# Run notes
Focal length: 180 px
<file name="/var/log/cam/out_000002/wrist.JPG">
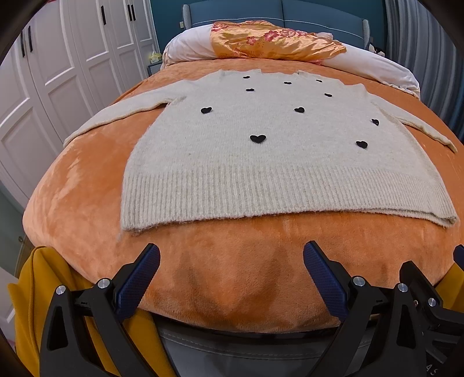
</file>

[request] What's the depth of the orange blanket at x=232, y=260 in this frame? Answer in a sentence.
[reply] Relative to the camera, the orange blanket at x=232, y=260 sits at a depth of 13.9 cm.
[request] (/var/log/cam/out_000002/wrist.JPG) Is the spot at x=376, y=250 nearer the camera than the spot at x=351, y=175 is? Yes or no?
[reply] Yes.
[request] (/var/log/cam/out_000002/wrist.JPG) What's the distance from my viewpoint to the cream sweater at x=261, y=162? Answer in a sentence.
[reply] The distance between the lens and the cream sweater at x=261, y=162 is 18.6 cm.
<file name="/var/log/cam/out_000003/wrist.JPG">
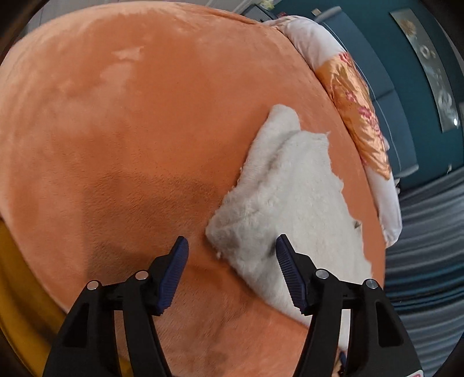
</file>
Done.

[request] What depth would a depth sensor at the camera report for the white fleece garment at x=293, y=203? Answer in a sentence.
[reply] The camera depth at the white fleece garment at x=293, y=203 is 15.9 cm.
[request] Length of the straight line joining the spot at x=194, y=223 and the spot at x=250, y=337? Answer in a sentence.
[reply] The direct distance between the spot at x=194, y=223 and the spot at x=250, y=337 works out to 11.2 cm.
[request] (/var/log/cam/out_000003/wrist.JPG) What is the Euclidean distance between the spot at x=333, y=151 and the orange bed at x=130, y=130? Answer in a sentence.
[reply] The distance separating the spot at x=333, y=151 and the orange bed at x=130, y=130 is roughly 45.4 cm.
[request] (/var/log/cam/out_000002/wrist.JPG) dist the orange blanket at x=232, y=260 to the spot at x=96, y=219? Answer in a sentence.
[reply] distance from the orange blanket at x=232, y=260 to the spot at x=96, y=219 is roughly 16.9 cm
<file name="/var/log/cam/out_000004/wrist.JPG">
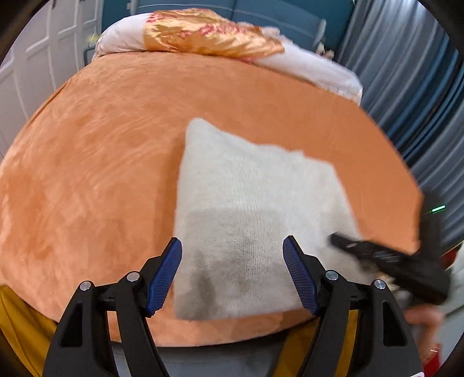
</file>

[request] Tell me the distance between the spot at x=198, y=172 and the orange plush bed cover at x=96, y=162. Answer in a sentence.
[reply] The spot at x=198, y=172 and the orange plush bed cover at x=96, y=162 are 20.4 cm apart.
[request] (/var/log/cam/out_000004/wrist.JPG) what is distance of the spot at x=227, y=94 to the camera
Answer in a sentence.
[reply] The depth of the spot at x=227, y=94 is 45.5 cm.
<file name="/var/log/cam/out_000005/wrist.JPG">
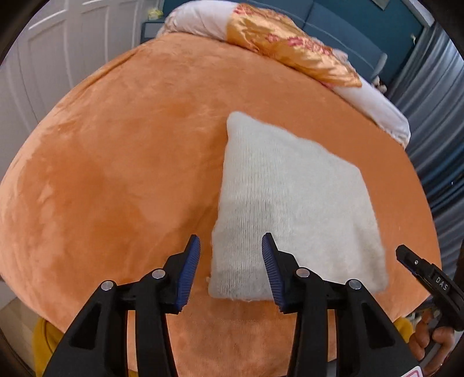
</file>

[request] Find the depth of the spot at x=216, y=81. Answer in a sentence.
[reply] Seen from the camera, the spot at x=216, y=81 lies at a depth of 38.3 cm.
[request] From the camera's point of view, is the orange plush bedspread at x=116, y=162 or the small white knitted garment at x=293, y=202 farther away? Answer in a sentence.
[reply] Of the small white knitted garment at x=293, y=202 and the orange plush bedspread at x=116, y=162, the more remote from the camera is the orange plush bedspread.
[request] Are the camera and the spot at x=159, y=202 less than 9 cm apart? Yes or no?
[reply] No.
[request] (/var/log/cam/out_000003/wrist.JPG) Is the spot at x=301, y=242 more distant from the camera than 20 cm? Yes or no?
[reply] No.
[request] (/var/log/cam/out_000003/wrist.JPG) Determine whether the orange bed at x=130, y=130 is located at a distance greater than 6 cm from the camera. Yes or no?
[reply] Yes.
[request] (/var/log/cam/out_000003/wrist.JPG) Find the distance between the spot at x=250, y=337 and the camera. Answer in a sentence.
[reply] The distance between the camera and the spot at x=250, y=337 comes out to 11.8 cm.
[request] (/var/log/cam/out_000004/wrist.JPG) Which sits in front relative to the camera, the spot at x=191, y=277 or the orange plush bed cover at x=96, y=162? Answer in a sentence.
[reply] Looking at the spot at x=191, y=277 and the orange plush bed cover at x=96, y=162, the camera sits closer to the spot at x=191, y=277.
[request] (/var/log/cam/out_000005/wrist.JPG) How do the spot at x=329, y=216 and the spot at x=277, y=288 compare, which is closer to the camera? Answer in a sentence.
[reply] Of the spot at x=329, y=216 and the spot at x=277, y=288, the shallower in depth is the spot at x=277, y=288.
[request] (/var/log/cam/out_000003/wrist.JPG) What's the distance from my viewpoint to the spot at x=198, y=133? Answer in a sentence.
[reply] The estimated depth of the spot at x=198, y=133 from the camera is 13.5 cm.
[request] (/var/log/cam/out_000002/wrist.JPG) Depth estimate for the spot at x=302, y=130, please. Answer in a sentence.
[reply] From the look of it, the spot at x=302, y=130 is 22.7 cm from the camera.
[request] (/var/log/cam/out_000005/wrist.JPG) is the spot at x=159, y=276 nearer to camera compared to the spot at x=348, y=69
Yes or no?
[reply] Yes.
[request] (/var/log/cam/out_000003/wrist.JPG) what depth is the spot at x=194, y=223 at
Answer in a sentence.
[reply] Relative to the camera, the spot at x=194, y=223 sits at a depth of 11.5 cm.
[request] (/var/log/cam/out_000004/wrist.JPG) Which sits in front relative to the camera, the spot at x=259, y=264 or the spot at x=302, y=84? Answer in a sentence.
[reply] Looking at the spot at x=259, y=264 and the spot at x=302, y=84, what sits nearer the lens is the spot at x=259, y=264.
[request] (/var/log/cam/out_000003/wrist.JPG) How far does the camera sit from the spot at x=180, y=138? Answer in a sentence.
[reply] The z-distance from the camera to the spot at x=180, y=138 is 12.3 cm.
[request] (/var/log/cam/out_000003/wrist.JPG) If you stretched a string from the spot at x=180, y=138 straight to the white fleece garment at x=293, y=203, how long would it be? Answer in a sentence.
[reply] The spot at x=180, y=138 and the white fleece garment at x=293, y=203 are 11.2 cm apart.
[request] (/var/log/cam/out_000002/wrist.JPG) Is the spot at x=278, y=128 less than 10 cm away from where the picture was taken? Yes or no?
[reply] No.
